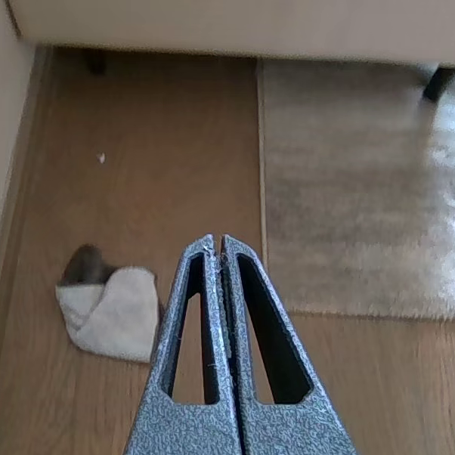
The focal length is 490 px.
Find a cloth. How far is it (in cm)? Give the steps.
Pixel: (110, 314)
Endpoints: (95, 353), (116, 267)
Apparent size = √((116 - 95)² + (353 - 267)²) = 89 px
True size ≈ 13.9 cm
Depth = focal length · true size / apparent size = 490 · 13.9 / 89 = 76.5 cm
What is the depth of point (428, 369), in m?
0.752
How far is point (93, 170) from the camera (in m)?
0.876
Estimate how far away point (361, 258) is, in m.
0.813
